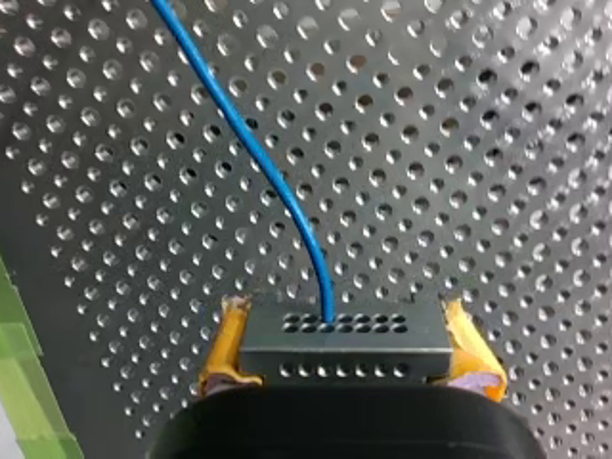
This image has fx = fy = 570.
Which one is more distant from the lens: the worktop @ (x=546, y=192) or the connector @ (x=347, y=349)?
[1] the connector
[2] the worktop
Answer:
[2] the worktop
